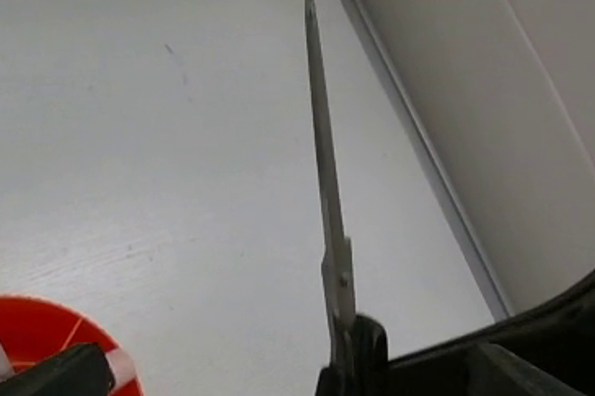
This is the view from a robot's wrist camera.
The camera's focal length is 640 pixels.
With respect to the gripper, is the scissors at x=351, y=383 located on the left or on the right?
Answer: right
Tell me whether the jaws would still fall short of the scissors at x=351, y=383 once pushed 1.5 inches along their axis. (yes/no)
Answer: no
